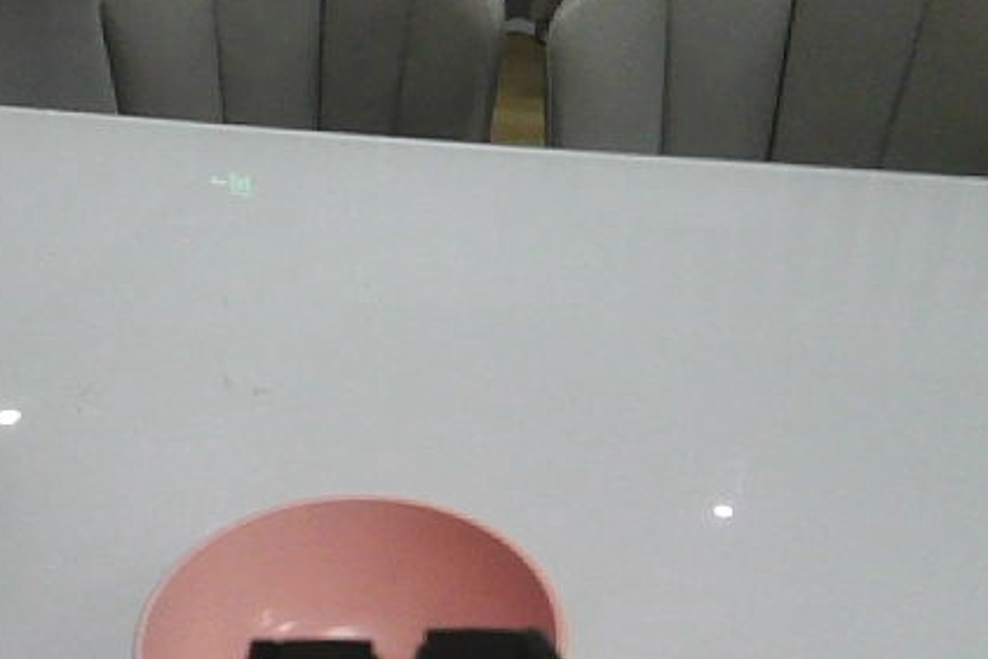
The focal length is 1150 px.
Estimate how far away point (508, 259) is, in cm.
73.1
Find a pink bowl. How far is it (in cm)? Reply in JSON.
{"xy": [343, 568], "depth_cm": 42.1}
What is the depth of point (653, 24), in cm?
120.7
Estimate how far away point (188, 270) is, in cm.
72.5
